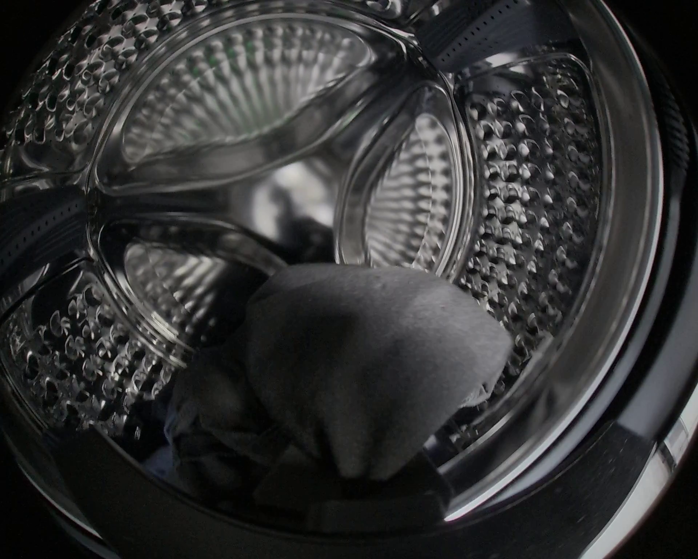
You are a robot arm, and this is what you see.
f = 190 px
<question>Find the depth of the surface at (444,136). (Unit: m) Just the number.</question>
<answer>0.201</answer>
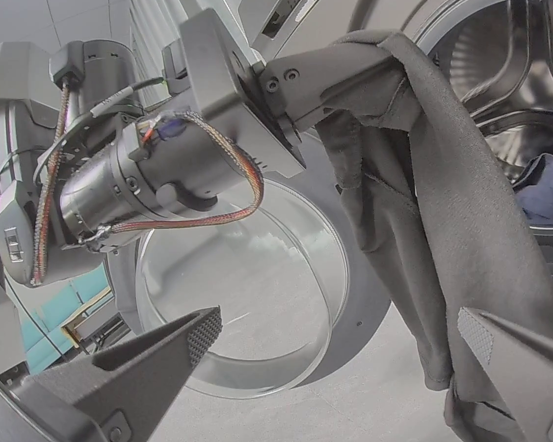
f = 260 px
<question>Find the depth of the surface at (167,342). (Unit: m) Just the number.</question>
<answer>0.079</answer>
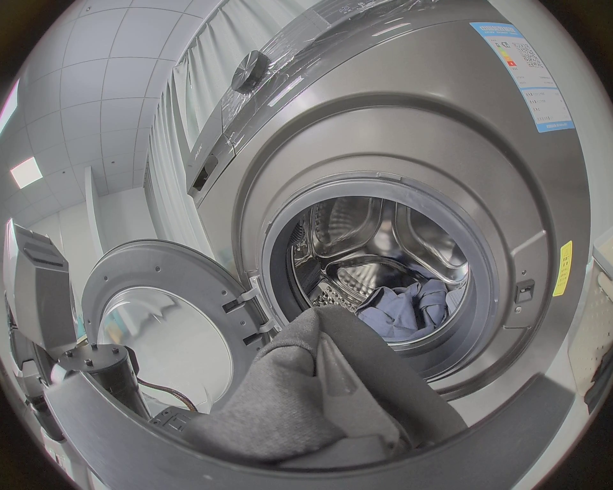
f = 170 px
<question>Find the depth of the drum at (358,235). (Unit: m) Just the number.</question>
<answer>0.454</answer>
